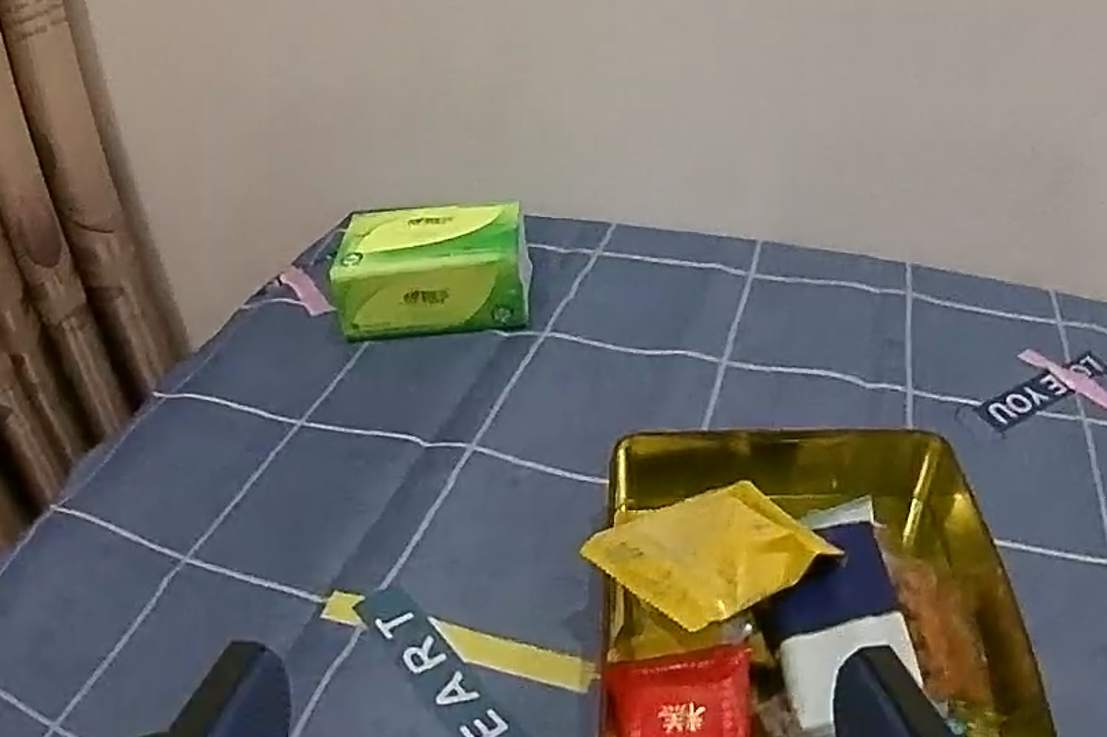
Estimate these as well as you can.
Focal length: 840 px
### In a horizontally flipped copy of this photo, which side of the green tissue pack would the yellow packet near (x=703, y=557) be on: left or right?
Left

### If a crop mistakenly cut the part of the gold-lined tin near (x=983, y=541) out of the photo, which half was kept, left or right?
Left

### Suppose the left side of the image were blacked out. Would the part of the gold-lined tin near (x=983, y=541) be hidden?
No

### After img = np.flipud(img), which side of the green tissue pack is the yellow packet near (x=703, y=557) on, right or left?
Right

